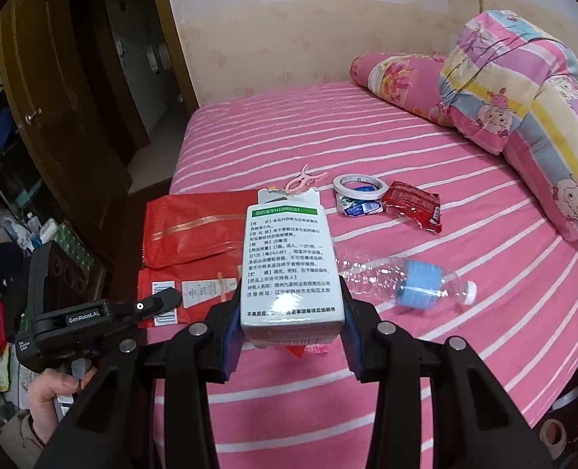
The range from the camera to the surface at (284, 56) is one hundred twenty-one centimetres.
The surface at (261, 69) sits one hundred twenty-four centimetres from the camera.
Measured from the camera, the farther of the surface at (256, 257) and the surface at (229, 364) is the surface at (256, 257).
The range from the camera to the surface at (375, 48) is one hundred twenty-four centimetres.
Weighing the surface at (180, 43) against the surface at (127, 124) for camera distance, the nearer is the surface at (180, 43).
The actual distance between the surface at (375, 48) and the surface at (256, 257) is close to one hundred eighty-four centimetres.
The 3D distance between the surface at (127, 124) and the surface at (229, 364) comes to two hundred eighty-two centimetres.
